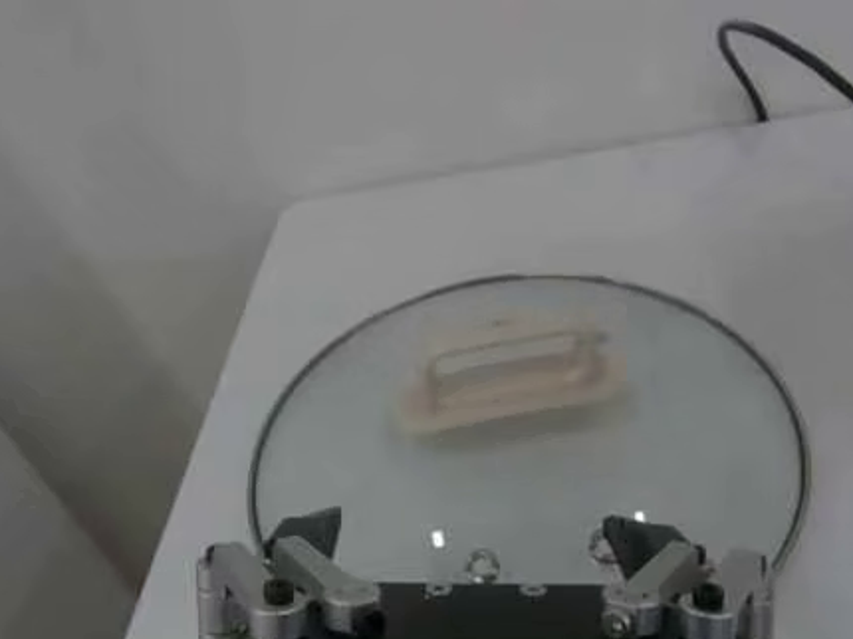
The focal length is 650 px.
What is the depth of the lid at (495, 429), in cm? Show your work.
Physical size ≈ 28.2 cm
Edges: (264, 429), (800, 429)
Apparent size = 800 - 264 = 536 px
Distance from the camera = focal length * physical size / apparent size = 650 * 28.2 / 536 = 34.2 cm
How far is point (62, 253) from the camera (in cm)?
64.6
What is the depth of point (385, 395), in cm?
37.6
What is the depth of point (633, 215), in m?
0.500
